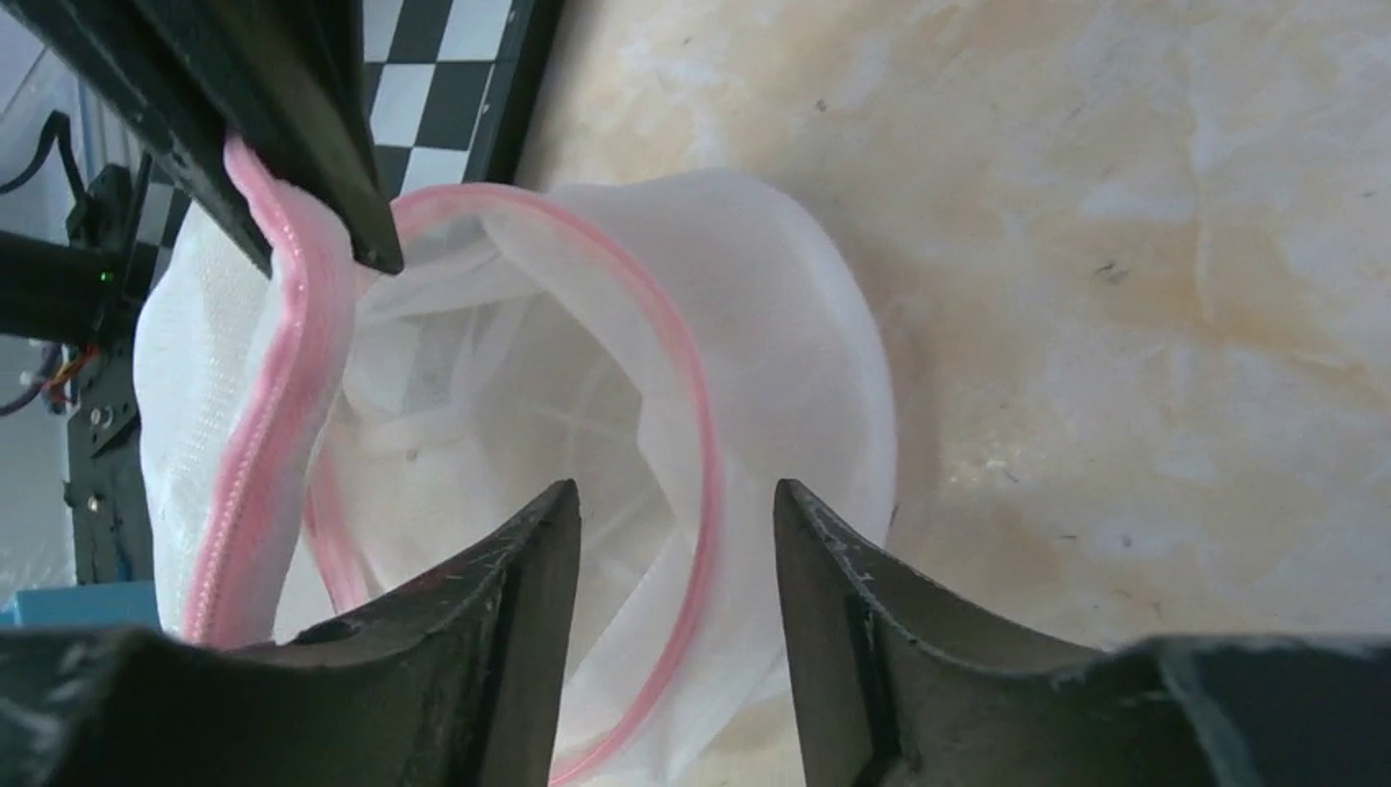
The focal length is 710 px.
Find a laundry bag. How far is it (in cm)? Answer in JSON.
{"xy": [717, 397], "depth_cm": 19.1}
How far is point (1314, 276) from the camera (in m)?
0.156
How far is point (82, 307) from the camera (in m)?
0.434
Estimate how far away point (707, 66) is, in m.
0.248
